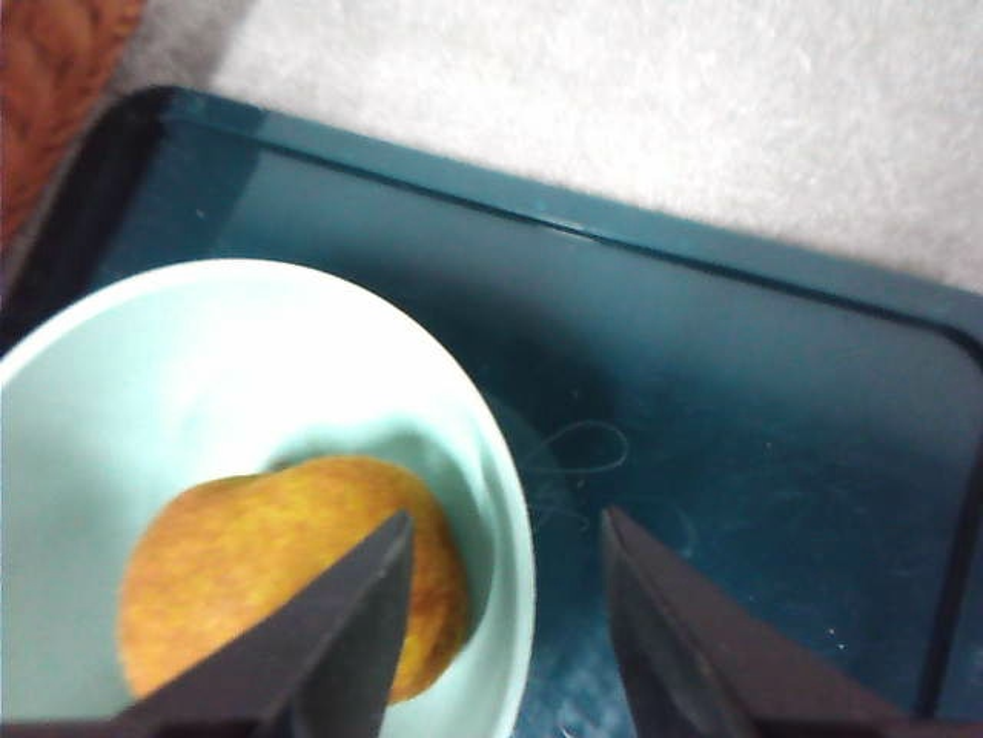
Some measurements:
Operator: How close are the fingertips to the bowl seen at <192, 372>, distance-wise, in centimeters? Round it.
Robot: 9 cm
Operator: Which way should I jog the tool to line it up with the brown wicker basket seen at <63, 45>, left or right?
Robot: left
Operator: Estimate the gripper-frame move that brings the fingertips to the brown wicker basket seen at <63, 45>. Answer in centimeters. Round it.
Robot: left: 12 cm; up: 9 cm; forward: 11 cm
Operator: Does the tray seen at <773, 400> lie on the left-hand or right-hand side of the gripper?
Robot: right
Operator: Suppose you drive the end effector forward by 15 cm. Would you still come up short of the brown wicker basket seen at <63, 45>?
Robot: no
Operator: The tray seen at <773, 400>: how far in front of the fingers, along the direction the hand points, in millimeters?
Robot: 49 mm
